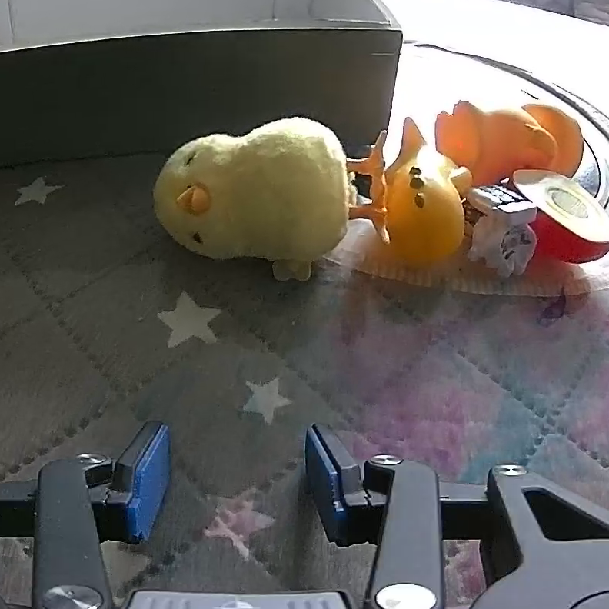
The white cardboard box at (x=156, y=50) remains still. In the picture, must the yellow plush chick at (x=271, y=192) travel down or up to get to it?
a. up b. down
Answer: a.
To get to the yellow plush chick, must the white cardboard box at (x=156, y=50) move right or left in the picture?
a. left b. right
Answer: b.
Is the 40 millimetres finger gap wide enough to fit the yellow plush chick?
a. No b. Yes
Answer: a.
